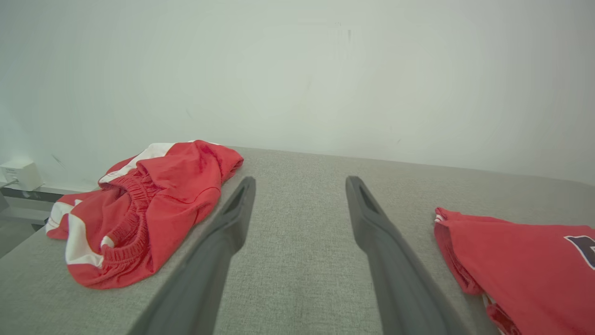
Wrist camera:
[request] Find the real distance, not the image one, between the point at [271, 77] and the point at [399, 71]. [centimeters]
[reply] Close to 31.6 cm.
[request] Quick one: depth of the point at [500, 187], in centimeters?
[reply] Around 40.3 cm.
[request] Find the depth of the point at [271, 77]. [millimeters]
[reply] Estimated at 557 mm.
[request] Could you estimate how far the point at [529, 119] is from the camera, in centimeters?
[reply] Around 58.1 cm.
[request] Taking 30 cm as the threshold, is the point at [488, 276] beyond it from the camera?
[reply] No
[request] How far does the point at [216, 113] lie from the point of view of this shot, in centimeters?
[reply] 60.0 cm.
